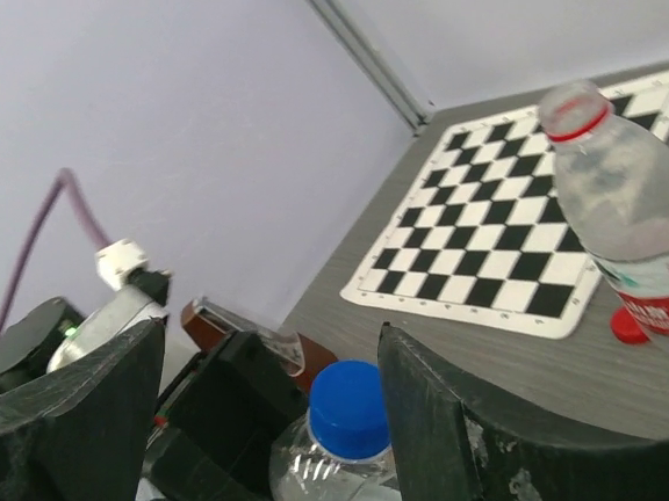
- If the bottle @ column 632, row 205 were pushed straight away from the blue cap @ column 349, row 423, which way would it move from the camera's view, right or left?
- right
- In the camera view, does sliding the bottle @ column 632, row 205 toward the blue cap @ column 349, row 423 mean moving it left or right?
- left
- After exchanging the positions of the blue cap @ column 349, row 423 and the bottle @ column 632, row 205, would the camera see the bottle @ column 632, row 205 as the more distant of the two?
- no
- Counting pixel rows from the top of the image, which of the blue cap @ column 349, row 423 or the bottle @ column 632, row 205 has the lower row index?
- the bottle
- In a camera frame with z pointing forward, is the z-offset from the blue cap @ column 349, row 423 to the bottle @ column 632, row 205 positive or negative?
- positive
